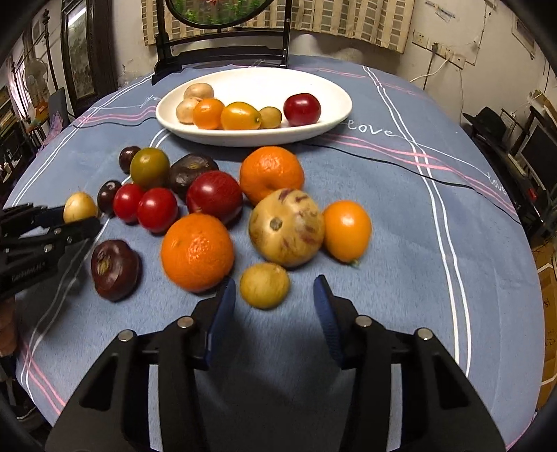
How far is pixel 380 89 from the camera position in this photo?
343 mm

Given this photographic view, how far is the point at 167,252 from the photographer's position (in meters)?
0.105

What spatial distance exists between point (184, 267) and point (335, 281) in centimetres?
8.9

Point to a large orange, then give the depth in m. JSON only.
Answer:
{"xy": [197, 252], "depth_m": 0.103}

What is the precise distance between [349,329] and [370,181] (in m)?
0.147

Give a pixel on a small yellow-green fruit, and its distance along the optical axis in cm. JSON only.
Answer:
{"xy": [265, 286], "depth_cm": 10.4}

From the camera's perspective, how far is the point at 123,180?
178 millimetres

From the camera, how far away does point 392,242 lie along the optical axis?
0.145m

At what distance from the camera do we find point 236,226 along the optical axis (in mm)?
150

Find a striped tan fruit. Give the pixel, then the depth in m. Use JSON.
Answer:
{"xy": [285, 228], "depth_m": 0.114}

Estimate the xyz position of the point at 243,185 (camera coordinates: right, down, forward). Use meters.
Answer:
(-0.022, -0.028, 0.143)

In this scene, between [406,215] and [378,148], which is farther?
[378,148]

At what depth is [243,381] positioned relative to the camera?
92mm

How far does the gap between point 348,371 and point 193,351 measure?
8.6 centimetres

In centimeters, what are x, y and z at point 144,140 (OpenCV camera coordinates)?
(-16.4, -10.9, 21.7)

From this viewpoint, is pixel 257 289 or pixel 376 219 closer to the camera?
pixel 257 289

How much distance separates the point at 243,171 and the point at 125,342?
12.2cm

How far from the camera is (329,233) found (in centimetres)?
12.6

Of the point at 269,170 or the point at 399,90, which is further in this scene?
the point at 399,90

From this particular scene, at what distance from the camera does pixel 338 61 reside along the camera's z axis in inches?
18.85
